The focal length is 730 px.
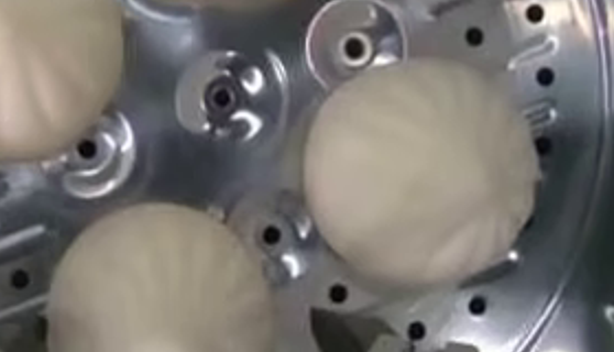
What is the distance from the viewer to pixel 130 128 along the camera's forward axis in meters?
0.248

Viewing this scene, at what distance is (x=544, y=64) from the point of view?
0.268 m

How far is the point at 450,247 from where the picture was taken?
231 mm

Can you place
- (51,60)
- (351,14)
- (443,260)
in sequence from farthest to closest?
(351,14)
(443,260)
(51,60)

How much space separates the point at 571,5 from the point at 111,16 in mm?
154

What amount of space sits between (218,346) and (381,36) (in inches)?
4.74

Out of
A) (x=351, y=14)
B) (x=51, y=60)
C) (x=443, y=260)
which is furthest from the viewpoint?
(x=351, y=14)

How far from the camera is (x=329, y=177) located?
23.3 centimetres

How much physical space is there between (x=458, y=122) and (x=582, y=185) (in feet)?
0.200

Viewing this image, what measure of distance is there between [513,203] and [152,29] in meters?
0.130

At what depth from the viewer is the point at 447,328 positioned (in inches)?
10.69

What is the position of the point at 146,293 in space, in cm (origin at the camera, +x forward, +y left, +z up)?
(23.1, 5.2, -3.8)

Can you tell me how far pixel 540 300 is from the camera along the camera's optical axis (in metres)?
0.266

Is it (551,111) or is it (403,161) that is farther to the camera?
(551,111)

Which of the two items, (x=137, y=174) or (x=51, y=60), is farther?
(x=137, y=174)

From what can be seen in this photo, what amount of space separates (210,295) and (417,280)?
0.065 m

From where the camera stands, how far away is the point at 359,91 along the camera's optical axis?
236mm

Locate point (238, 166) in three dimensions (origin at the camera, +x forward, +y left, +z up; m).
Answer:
(0.256, 0.025, 0.003)

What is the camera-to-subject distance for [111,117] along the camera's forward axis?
0.806 ft

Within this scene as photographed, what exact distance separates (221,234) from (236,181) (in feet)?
0.066

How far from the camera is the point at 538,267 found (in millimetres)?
267

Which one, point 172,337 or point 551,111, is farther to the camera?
point 551,111

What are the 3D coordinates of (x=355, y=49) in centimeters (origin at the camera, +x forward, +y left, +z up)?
(26.3, -1.6, 4.4)
